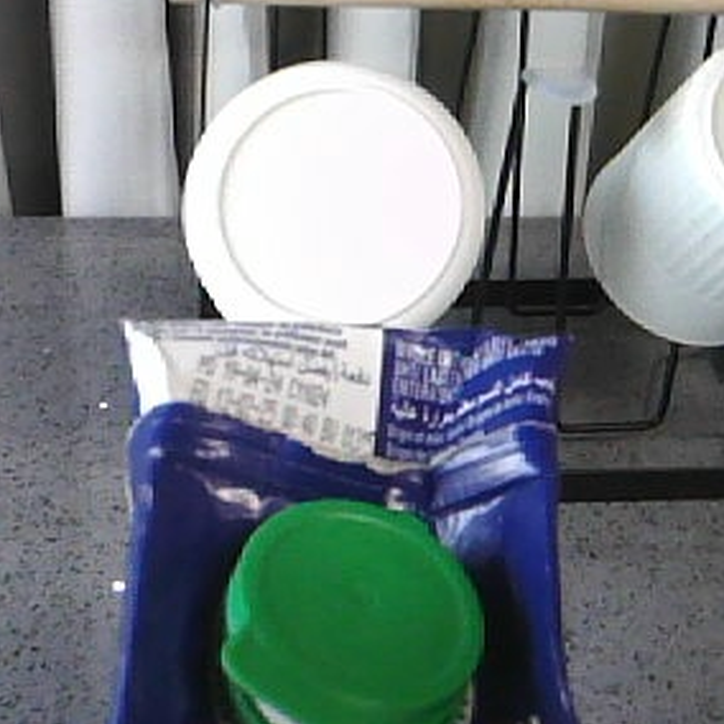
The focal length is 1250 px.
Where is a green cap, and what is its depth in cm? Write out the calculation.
Position in the image: (350, 608)
Edge pixels: (228, 596), (481, 654)
Apparent size = sqrt((481 - 228)**2 + (654 - 596)**2) = 260 px
Real size ~ 3.0 cm
Distance from the camera = focal length * real size / apparent size = 1250 * 3.0 / 260 = 14.4 cm
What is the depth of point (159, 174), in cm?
59.3
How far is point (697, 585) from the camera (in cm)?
41.3
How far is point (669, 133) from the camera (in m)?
0.390
